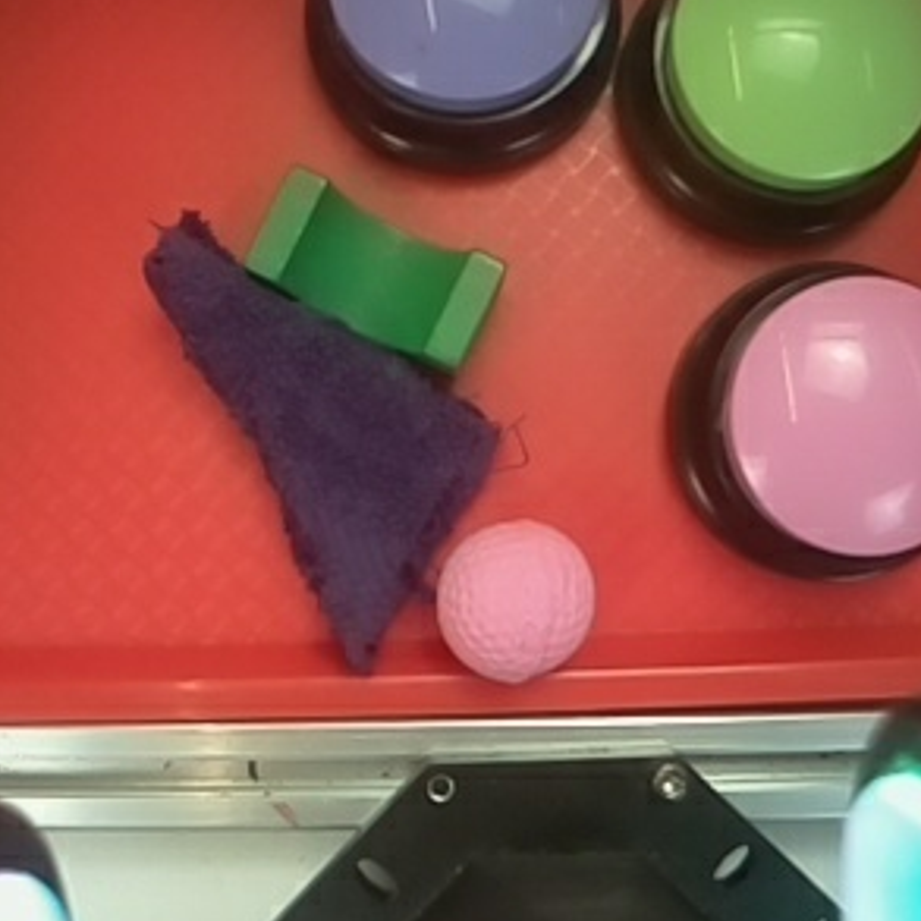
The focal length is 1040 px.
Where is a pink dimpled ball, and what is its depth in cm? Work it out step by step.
Pixel: (513, 601)
Endpoints: (515, 520), (515, 683)
Size in pixels = 683 - 520 = 163 px
Real size ≈ 4.2 cm
Depth = focal length × real size / size in pixels = 1040 × 4.2 / 163 = 26.8 cm
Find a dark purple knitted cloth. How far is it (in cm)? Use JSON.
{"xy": [328, 425], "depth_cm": 27.1}
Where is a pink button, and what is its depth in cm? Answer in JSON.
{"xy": [859, 419], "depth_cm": 25.9}
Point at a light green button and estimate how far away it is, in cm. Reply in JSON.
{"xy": [793, 64], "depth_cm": 26.0}
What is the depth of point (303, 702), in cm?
27.4
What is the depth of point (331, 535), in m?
0.272
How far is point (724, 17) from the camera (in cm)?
26.0
